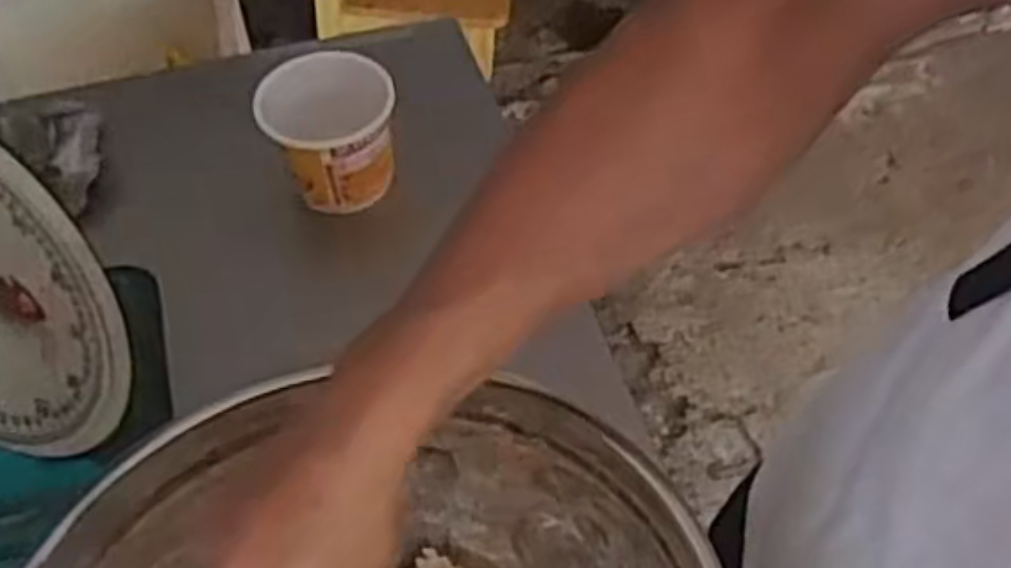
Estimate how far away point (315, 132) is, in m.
0.760
